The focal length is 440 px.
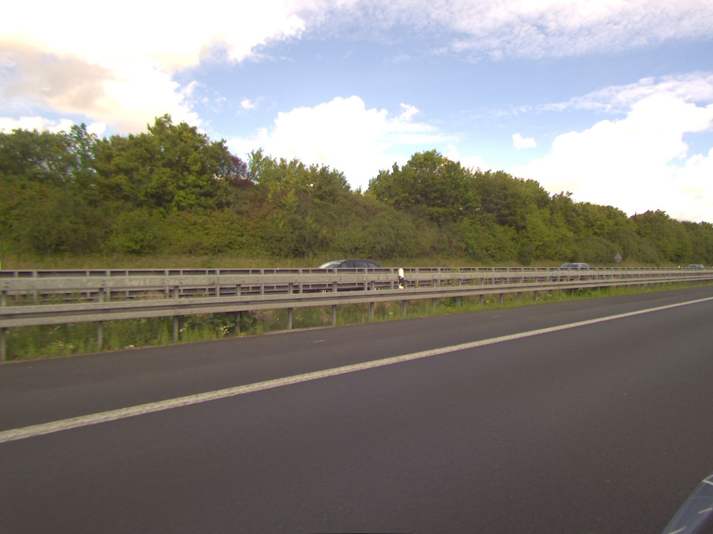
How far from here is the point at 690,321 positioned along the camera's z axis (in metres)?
11.6

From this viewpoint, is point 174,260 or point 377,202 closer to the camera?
point 174,260

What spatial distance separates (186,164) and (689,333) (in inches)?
1419

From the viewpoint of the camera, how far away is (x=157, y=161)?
3643 cm

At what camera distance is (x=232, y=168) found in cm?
4063

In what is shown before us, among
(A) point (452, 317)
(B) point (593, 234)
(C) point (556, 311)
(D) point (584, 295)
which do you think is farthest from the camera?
(B) point (593, 234)

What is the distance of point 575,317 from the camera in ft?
39.4

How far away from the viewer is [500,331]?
376 inches

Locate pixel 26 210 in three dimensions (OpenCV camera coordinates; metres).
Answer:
(-22.36, -3.68, 30.21)

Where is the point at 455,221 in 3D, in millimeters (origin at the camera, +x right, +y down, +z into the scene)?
(12529, -5583, 55917)

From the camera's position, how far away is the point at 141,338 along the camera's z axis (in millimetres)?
8698

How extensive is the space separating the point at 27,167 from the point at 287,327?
3348 centimetres

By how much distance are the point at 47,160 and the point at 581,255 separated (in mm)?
66684

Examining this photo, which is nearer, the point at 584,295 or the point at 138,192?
the point at 584,295

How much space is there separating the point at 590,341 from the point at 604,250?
74234 millimetres

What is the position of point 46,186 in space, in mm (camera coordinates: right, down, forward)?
(-22473, -5629, 32270)

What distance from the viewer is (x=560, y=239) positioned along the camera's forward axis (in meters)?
65.8

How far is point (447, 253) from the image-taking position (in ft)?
165

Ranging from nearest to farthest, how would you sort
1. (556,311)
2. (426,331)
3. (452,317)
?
(426,331), (452,317), (556,311)

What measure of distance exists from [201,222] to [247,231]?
3757mm

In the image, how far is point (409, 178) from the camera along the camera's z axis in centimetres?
5360

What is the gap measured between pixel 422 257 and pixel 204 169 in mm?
23648

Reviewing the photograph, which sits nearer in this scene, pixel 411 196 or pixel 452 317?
pixel 452 317
